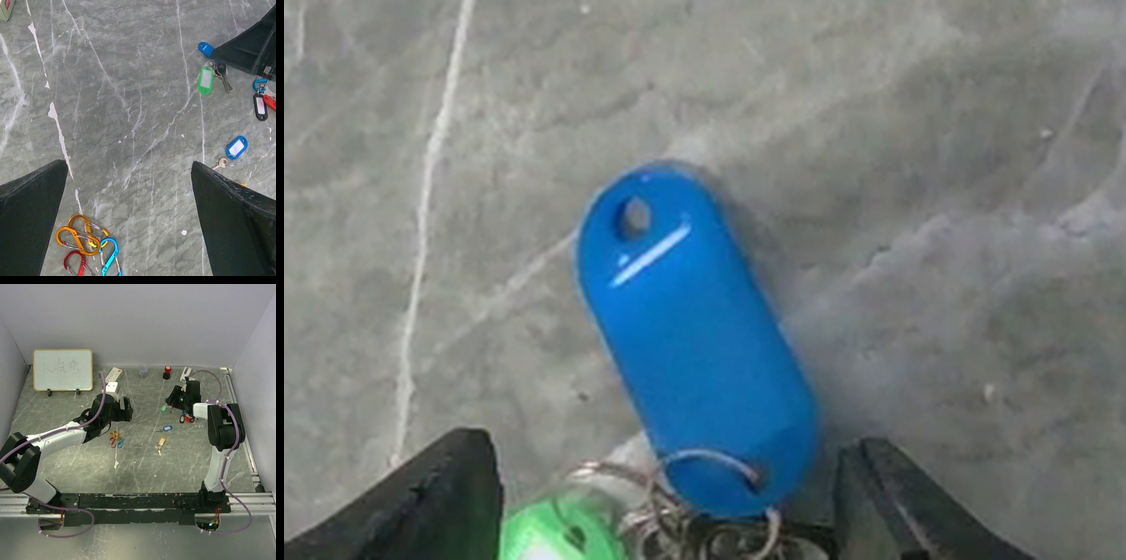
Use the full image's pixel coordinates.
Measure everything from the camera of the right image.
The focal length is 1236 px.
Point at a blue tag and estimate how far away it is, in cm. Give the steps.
Location: (698, 339)
Edge pixels: (619, 176), (775, 508)
Size in the image = sqrt((775 - 619)^2 + (508 - 176)^2) = 367 px
True size ≈ 4.9 cm
Depth = focal length * true size / size in the image = 1236 * 4.9 / 367 = 16.5 cm
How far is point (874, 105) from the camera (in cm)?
15.3
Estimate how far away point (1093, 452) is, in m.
0.142
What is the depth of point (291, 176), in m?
0.196
